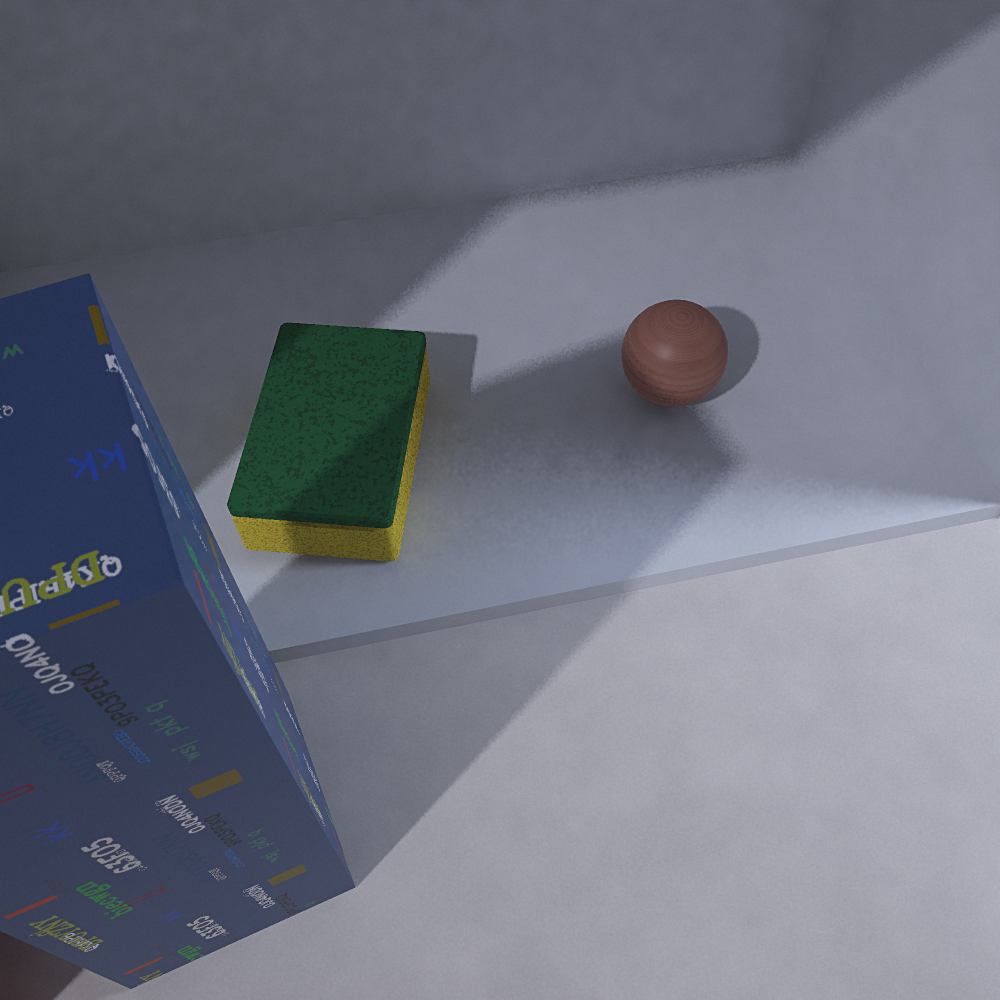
Query: What's the distance to the box at [131, 679] from the camera position?
Result: The estimated depth of the box at [131, 679] from the camera is 6.4 in.
Query: Estimate how far from the lens pixel [432, 430] is.
Result: The camera is separated from pixel [432, 430] by 16.0 in.
Query: Compute the depth of the ball at [674, 353] in camera coordinates.
Result: The distance from the camera to the ball at [674, 353] comes out to 14.9 in.
Query: Is the sponge at [333, 443] nearer the camera than pixel [241, 667] is?
Result: No.
Query: Between pixel [605, 470] and pixel [31, 560], which is further from where the shot was taken?
Result: Looking at pixel [31, 560] and pixel [605, 470], the one further back is pixel [605, 470].
Query: So how far away from us is pixel [974, 436] in this picture?
Result: From where the picture was taken, pixel [974, 436] is about 15.6 in away.
